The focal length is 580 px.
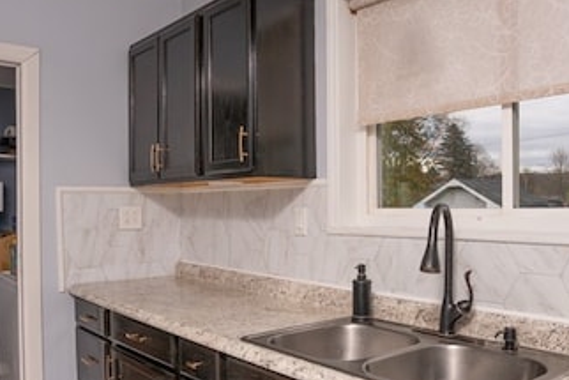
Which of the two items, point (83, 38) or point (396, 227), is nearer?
point (396, 227)

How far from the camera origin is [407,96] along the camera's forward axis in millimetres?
2058

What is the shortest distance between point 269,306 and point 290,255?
27 cm

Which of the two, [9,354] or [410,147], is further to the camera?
[9,354]

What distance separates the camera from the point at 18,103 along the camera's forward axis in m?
2.75

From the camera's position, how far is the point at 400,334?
182cm

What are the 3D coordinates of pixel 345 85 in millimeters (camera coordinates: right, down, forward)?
(236, -401, 2262)

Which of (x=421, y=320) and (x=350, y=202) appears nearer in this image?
(x=421, y=320)

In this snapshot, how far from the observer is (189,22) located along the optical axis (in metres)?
2.48

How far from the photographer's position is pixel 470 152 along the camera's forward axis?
6.55 feet

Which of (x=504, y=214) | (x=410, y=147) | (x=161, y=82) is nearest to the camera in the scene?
(x=504, y=214)

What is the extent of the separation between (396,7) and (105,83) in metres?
1.60

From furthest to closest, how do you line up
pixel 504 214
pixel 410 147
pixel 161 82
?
1. pixel 161 82
2. pixel 410 147
3. pixel 504 214

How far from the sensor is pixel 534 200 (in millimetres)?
1801

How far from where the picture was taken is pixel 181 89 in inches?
101

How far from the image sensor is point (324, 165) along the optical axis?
2298 millimetres

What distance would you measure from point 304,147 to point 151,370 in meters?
1.05

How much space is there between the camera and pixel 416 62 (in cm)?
203

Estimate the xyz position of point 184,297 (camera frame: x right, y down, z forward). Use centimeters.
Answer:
(-43, 47, 247)

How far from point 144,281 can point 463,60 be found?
6.26ft

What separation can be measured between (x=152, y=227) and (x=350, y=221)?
1.33 m

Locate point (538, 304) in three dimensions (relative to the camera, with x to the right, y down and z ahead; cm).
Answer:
(72, 33, 162)

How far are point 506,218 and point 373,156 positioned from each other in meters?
0.63
